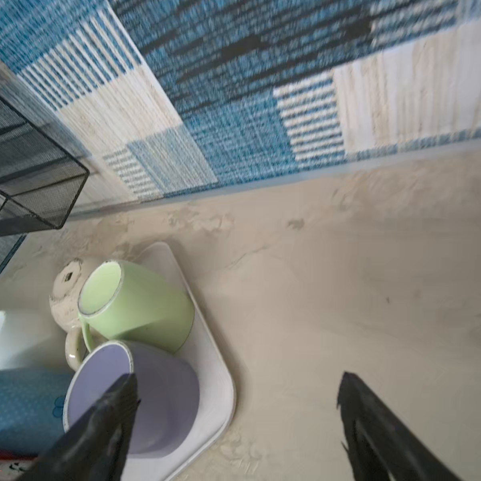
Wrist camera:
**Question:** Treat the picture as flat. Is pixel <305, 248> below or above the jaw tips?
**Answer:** Pixel <305, 248> appears above the jaw tips in the picture.

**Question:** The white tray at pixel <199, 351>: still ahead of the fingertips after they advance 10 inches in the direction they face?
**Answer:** no

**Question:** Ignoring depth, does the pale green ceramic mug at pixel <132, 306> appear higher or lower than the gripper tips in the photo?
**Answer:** In the photo, the pale green ceramic mug at pixel <132, 306> appears higher than the gripper tips.

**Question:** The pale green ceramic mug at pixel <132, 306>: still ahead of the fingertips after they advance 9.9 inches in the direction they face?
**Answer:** no

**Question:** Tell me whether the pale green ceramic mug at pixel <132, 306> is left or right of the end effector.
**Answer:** Left!

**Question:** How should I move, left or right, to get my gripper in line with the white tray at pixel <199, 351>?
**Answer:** Left for the white tray at pixel <199, 351>.

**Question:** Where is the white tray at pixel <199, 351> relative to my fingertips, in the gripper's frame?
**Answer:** Shift 1.8 inches left, 6.1 inches down and 6.2 inches forward.

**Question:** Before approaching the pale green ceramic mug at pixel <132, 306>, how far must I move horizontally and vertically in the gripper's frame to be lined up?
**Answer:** It's 4.1 inches left and 3.3 inches down.

